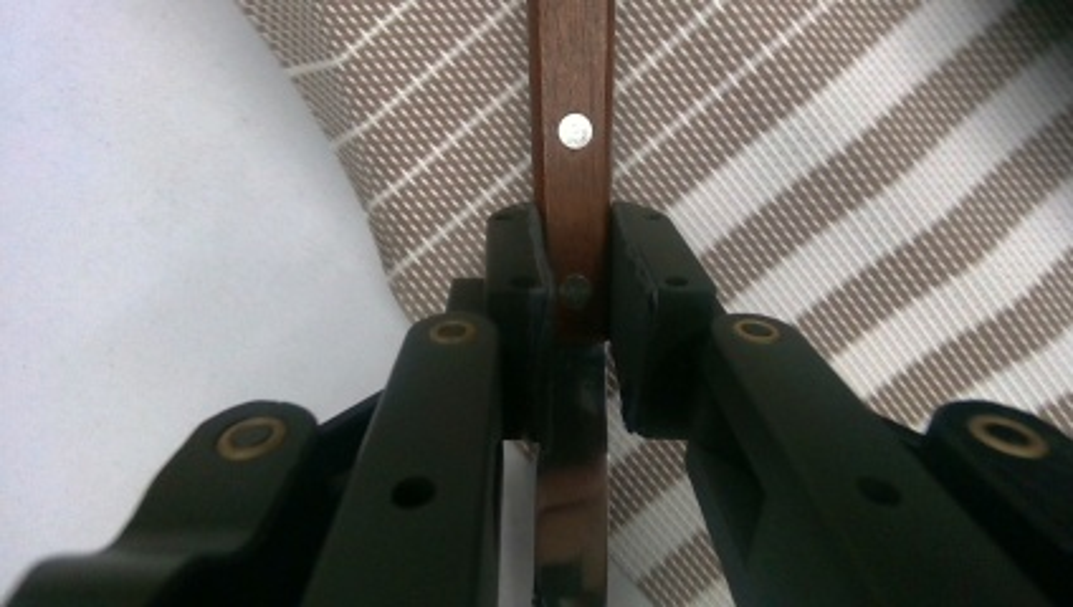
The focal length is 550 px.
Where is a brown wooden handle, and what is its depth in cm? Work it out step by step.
Position in the image: (558, 74)
Edge pixels: (535, 170), (608, 170)
Apparent size = 608 − 535 = 73 px
Actual size ≈ 1.2 cm
Depth = focal length × actual size ÷ apparent size = 550 × 1.2 ÷ 73 = 9.0 cm
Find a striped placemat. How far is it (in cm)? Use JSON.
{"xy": [843, 132], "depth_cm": 10.5}
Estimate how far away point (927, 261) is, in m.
0.108
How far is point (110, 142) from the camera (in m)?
0.107
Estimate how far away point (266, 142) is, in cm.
10.7
